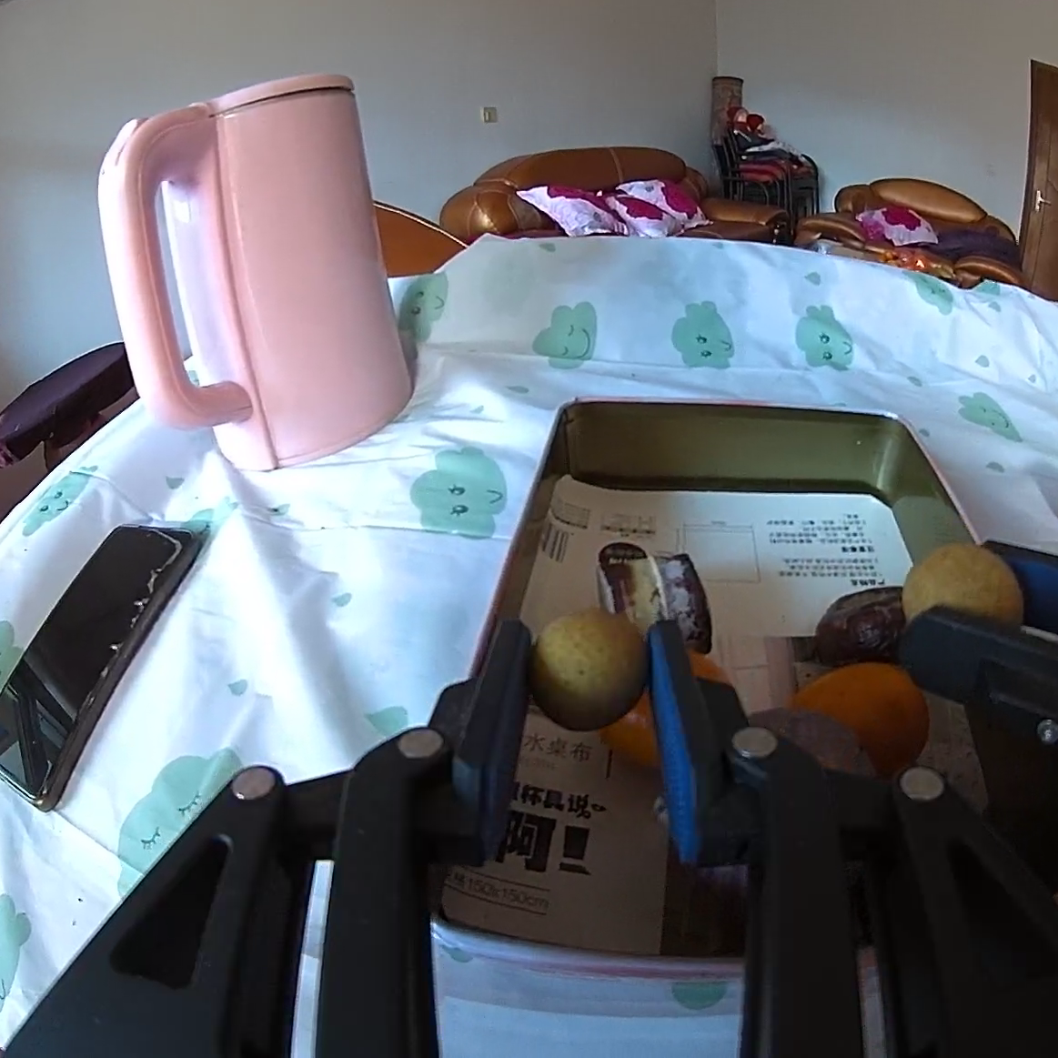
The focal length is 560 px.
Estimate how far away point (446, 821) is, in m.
0.067
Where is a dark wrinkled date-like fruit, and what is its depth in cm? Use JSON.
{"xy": [864, 624], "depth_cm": 14.2}
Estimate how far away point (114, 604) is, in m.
0.184
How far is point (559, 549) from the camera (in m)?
0.214
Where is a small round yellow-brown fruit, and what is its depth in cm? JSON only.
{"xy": [586, 670], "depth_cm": 10.5}
